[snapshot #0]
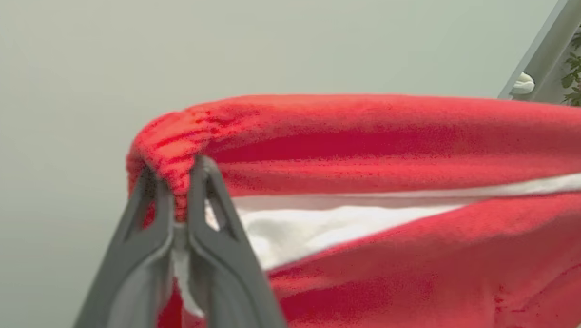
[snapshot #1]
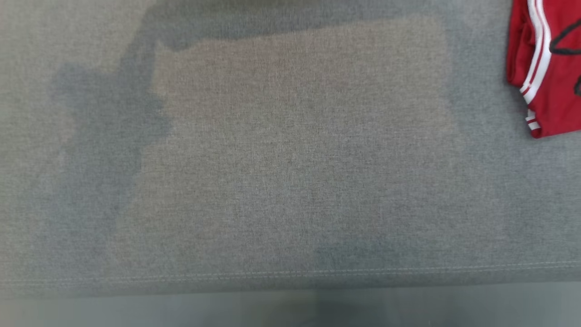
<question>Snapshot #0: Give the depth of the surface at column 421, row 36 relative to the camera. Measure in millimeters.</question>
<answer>717 millimeters</answer>
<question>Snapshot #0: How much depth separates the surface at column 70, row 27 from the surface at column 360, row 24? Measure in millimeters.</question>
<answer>210 millimeters</answer>
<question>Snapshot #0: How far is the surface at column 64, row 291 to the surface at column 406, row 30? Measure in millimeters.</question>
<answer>598 millimeters</answer>
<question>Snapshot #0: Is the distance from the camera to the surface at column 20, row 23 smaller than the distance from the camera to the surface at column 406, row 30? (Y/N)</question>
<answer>Y</answer>
